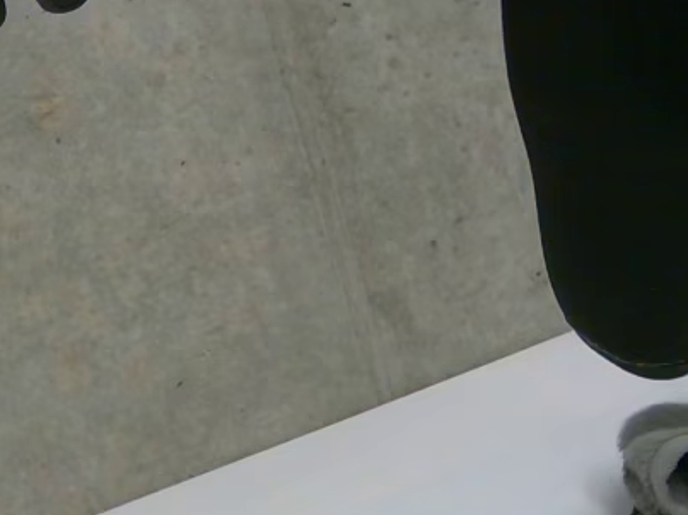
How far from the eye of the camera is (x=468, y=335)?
30.76 inches

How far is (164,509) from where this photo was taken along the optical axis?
65.3cm

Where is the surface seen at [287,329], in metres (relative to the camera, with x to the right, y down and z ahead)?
(-0.061, 0.077, 0.717)

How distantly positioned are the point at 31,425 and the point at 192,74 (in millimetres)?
388

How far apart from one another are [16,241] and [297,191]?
0.286 metres

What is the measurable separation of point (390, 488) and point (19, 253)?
0.409 m

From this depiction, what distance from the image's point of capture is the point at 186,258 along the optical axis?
674 mm

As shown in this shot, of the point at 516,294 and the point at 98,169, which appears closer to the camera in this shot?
the point at 98,169

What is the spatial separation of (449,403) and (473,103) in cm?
32.4

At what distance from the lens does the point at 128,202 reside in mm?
649

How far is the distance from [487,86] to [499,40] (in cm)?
5.3

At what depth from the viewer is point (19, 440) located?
64.8cm

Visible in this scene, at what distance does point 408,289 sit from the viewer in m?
0.752

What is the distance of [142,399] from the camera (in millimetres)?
680

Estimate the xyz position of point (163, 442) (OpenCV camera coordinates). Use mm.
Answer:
(-189, 193, 691)

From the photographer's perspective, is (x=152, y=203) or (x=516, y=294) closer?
(x=152, y=203)

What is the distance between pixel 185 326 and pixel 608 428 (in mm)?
401

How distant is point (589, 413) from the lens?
25.04 inches

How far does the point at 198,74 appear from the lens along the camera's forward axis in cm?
65.3

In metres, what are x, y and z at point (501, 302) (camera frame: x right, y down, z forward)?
(0.176, 0.050, 0.788)
